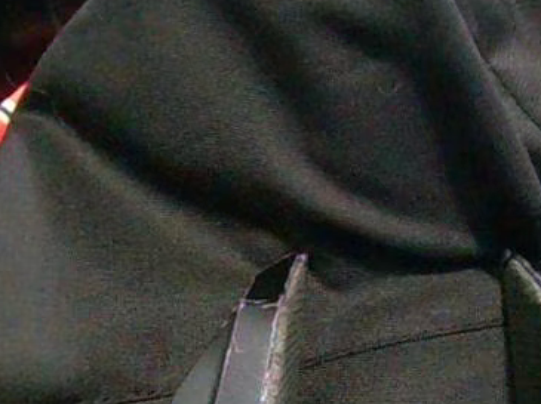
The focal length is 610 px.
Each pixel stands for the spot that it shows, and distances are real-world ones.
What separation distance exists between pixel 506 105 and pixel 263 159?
0.04m

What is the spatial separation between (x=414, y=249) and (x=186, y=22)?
0.06 m

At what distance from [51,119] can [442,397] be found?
89 mm

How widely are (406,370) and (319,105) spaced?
1.83 inches

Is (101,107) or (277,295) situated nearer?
(277,295)

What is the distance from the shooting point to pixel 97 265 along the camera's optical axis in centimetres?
11.1

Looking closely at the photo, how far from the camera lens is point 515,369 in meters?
0.09

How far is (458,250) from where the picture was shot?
0.10 m

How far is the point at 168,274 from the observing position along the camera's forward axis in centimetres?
10.9

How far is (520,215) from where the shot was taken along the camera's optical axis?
0.10 m

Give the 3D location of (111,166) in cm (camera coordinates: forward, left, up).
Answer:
(11.6, 2.9, 0.7)

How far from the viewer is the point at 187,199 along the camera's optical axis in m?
0.11

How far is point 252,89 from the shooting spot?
0.11 m

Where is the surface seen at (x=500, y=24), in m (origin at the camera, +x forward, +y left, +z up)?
(0.103, -0.040, 0.031)

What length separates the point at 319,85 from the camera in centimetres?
10.3
